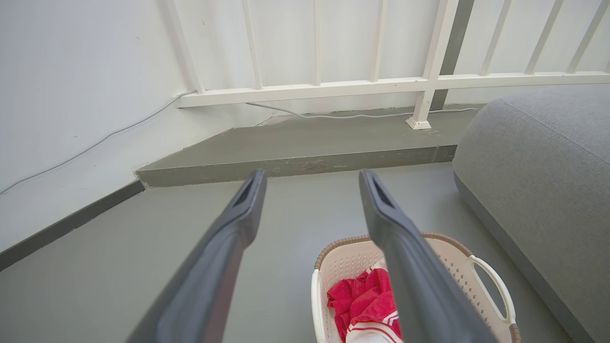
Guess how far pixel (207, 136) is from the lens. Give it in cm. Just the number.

87.3

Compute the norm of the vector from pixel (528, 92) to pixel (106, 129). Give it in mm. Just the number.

1037

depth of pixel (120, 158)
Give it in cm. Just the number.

67.6

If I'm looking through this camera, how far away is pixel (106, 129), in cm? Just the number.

62.2

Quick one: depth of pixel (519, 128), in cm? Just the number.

43.1

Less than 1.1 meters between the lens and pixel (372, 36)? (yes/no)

yes

